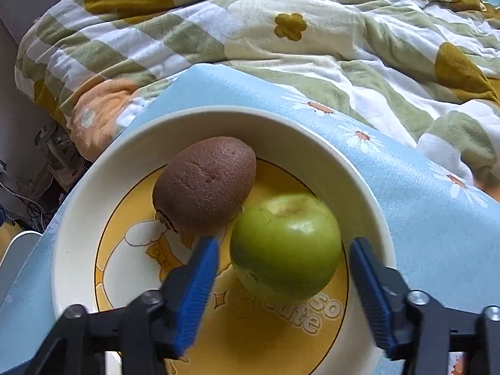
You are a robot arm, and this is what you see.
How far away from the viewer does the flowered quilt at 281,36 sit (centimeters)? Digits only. 50.0
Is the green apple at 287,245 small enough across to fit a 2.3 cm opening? No.
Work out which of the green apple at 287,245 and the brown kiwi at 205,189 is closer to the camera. green apple
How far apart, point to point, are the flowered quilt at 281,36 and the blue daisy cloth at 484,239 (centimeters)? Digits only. 49.1
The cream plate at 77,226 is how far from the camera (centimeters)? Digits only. 14.3
